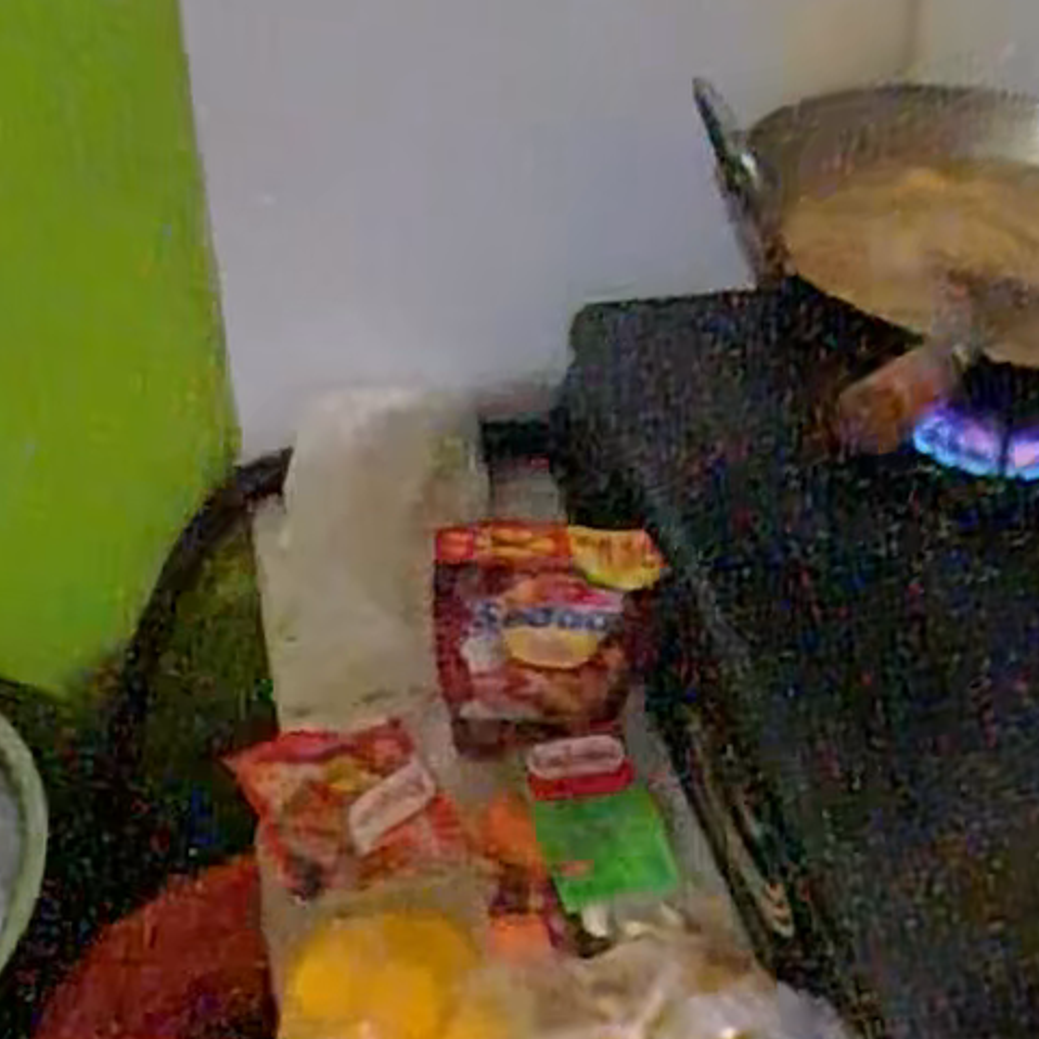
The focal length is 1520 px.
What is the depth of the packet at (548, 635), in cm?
72.5
